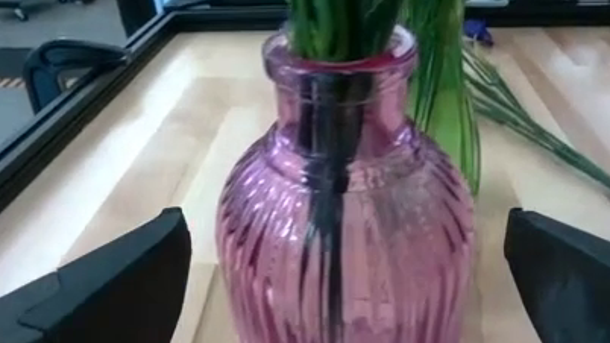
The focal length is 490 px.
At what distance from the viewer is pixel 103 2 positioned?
361.7cm

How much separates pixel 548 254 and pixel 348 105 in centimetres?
4.6

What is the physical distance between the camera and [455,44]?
8.06 inches

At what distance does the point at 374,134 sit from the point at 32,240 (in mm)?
213

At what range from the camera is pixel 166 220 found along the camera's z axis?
0.324 ft

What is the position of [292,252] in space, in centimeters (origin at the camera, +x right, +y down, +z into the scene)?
(-0.3, 1.6, 9.9)

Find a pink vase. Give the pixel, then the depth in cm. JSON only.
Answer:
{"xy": [342, 248], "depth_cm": 9.7}

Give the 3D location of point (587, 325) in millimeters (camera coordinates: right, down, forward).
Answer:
(47, 25, 82)

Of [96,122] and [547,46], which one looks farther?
[547,46]

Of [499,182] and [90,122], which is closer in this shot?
[499,182]

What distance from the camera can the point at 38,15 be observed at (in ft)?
11.29

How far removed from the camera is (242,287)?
0.356 ft

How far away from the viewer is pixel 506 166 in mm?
274

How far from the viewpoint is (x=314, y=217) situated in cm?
9.8

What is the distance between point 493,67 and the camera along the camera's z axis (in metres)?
0.36

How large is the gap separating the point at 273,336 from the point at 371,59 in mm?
62

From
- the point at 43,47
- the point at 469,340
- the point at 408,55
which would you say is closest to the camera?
the point at 408,55

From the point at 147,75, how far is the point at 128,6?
1711 millimetres
